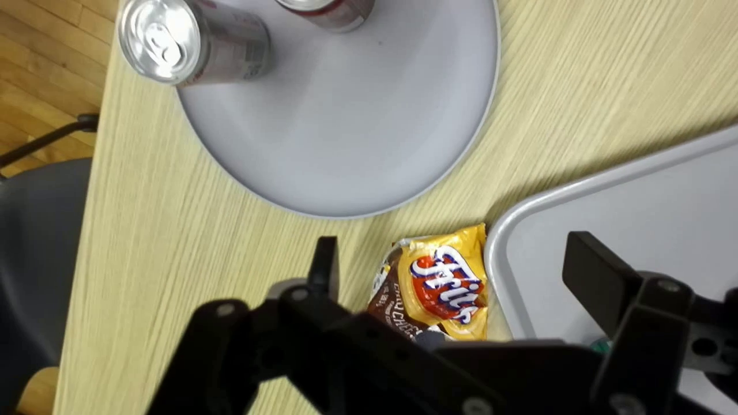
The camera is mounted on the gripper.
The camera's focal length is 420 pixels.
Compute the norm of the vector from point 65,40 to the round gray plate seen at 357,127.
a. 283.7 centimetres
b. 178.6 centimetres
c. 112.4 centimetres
c
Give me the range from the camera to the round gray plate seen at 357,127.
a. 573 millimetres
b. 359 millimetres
b
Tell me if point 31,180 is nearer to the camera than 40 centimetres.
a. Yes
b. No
b
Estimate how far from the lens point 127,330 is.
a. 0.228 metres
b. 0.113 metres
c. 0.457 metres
c
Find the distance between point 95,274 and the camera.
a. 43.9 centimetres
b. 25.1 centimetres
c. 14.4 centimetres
a
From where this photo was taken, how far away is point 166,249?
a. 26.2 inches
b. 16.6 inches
b
